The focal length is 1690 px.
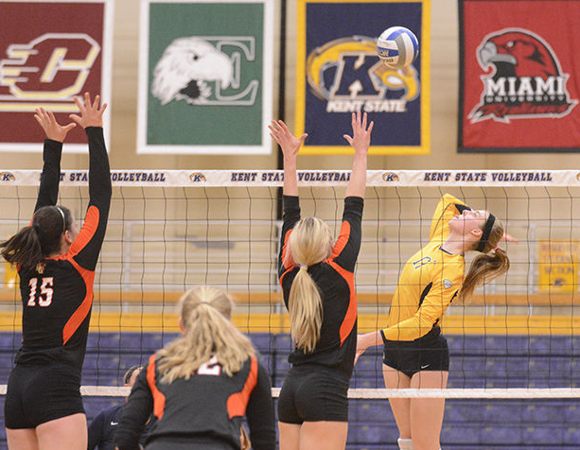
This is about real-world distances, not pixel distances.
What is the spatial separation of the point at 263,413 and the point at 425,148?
58.8 ft

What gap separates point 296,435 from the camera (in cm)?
889

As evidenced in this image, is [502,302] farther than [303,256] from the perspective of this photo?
Yes

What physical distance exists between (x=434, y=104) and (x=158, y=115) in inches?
205

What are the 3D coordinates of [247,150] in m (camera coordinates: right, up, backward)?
(-0.62, 1.09, -24.70)

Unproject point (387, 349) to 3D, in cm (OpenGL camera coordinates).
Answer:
(70, -89, -1209)

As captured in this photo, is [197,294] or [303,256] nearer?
[197,294]

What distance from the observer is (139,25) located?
89.2 feet

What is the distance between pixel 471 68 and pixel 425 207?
2.51m

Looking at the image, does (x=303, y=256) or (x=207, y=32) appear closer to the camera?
(x=303, y=256)

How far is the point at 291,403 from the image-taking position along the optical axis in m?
8.84

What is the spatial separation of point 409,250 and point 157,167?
4.96 metres

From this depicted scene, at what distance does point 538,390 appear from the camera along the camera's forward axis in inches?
475

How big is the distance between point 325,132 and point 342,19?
5.71ft

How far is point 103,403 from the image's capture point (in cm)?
2095

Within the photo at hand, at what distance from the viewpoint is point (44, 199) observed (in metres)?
9.97

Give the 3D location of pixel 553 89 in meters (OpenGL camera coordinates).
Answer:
(3.87, 1.99, -24.71)

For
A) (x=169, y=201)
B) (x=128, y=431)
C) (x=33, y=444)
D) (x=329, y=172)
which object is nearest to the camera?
(x=128, y=431)

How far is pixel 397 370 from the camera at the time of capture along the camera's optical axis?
40.0 feet

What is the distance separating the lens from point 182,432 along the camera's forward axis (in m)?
6.25

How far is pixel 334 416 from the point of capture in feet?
28.7

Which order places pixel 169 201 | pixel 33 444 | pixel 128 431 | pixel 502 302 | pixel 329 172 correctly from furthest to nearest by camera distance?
pixel 169 201
pixel 502 302
pixel 329 172
pixel 33 444
pixel 128 431

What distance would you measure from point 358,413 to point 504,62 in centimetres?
660
